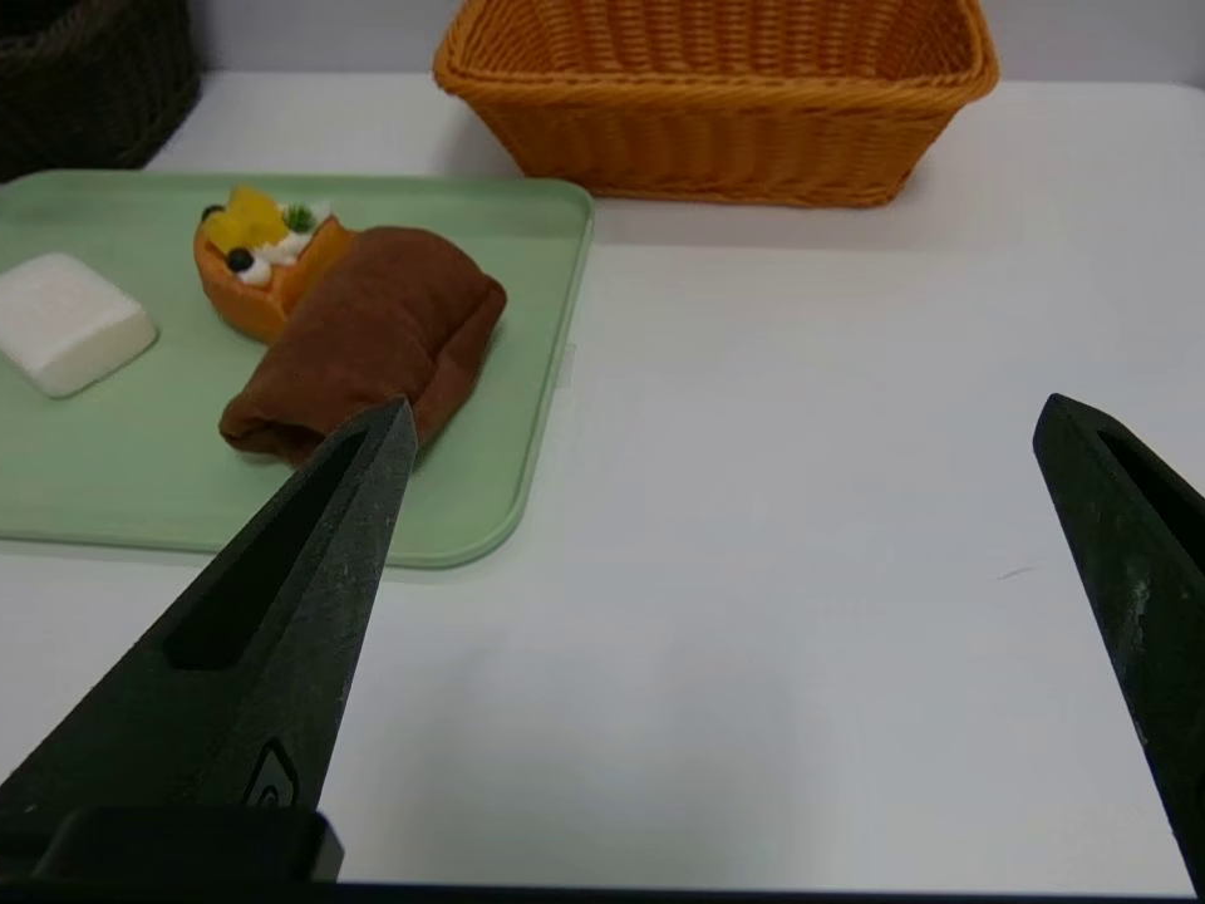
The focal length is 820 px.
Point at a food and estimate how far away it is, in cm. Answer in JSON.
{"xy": [269, 246], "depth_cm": 39.3}
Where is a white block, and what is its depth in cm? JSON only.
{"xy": [50, 312], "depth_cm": 39.4}
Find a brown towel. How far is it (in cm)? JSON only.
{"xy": [390, 324], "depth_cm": 33.5}
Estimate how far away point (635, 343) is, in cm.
40.5
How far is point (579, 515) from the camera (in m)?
0.340
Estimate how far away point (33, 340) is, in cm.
38.1
